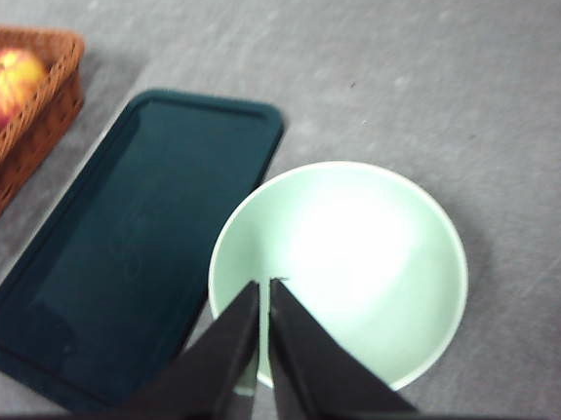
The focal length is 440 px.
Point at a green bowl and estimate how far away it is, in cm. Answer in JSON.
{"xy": [362, 244], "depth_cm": 30.3}
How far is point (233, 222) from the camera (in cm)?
27.8
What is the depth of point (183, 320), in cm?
29.6
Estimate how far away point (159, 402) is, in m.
0.07
